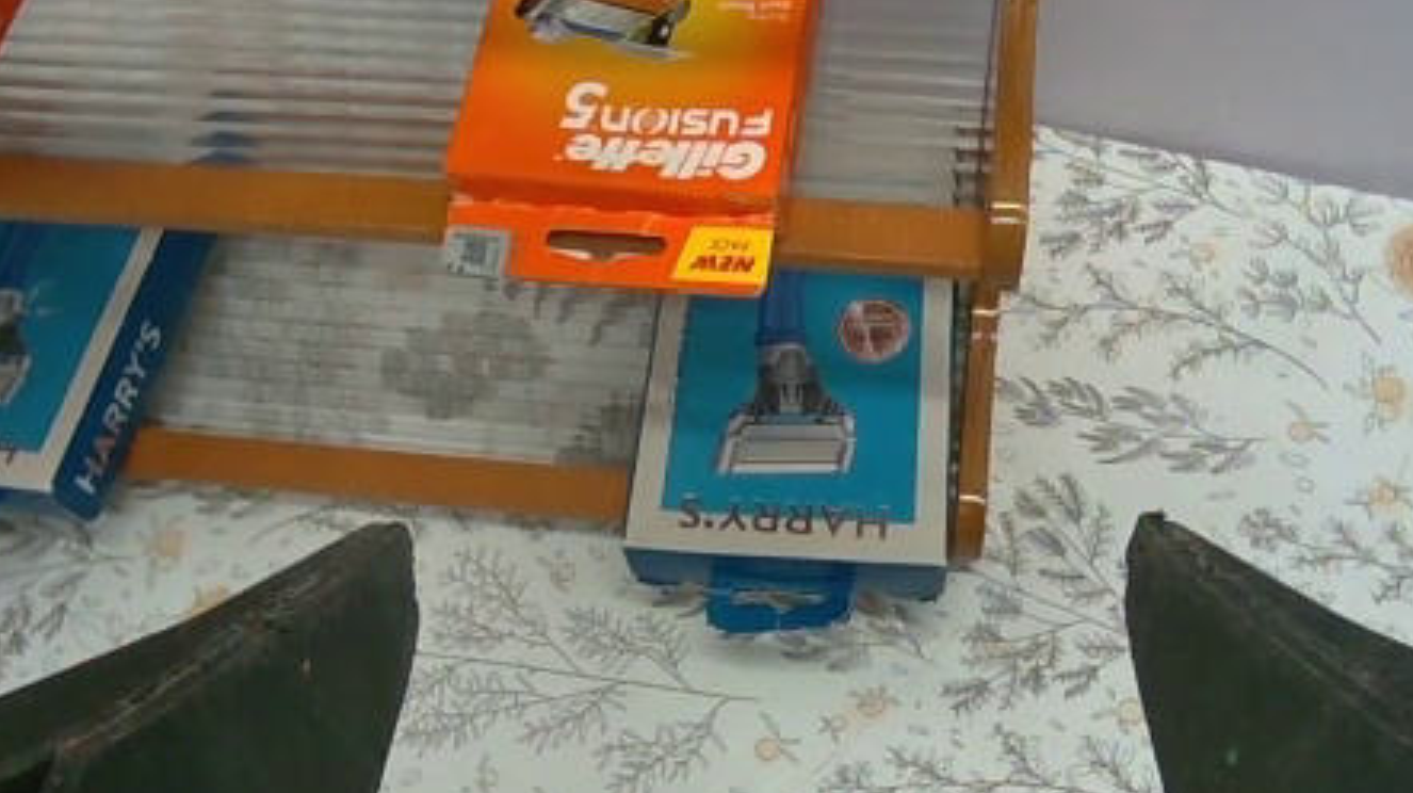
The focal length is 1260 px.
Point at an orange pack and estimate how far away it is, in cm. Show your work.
Location: (621, 155)
Endpoints: (491, 15), (811, 61)
Size in pixels = sqrt((811 - 491)^2 + (61 - 15)^2) = 323 px
Physical size: about 10.1 cm
Depth = focal length * physical size / size in pixels = 1260 * 10.1 / 323 = 39.4 cm
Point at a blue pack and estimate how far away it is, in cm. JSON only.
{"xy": [1, 362], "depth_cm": 49.8}
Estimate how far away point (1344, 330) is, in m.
0.523
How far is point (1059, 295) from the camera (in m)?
0.540
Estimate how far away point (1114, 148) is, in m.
0.570
